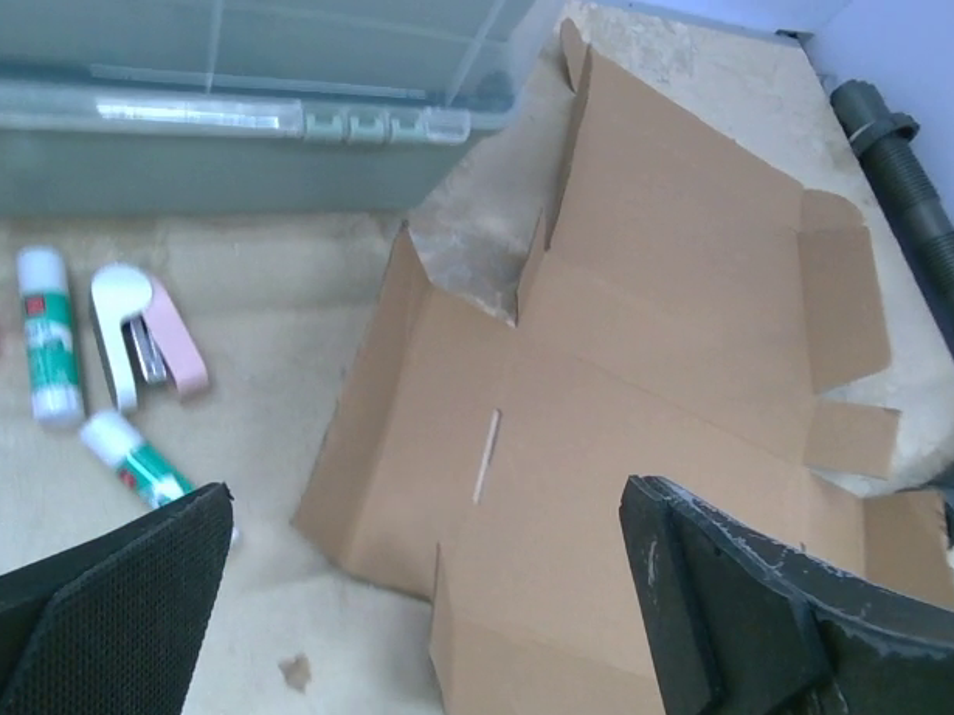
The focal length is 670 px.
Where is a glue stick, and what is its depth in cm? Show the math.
Pixel: (44, 286)
Edge pixels: (37, 247), (60, 426)
Apparent size = √((60 − 37)² + (426 − 247)²) = 180 px
Physical size ≈ 8.5 cm
Distance from the camera = focal length × physical size ÷ apparent size = 670 × 8.5 ÷ 180 = 31.6 cm
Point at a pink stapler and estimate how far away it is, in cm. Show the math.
Pixel: (145, 337)
Edge pixels: (128, 265), (159, 384)
Apparent size = √((159 − 128)² + (384 − 265)²) = 123 px
Physical size ≈ 5.8 cm
Distance from the camera = focal length × physical size ÷ apparent size = 670 × 5.8 ÷ 123 = 31.6 cm
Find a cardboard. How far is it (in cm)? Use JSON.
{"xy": [701, 303], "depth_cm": 52.7}
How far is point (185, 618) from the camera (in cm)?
12.4
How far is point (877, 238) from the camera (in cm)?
68.5
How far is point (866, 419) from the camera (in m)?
0.499
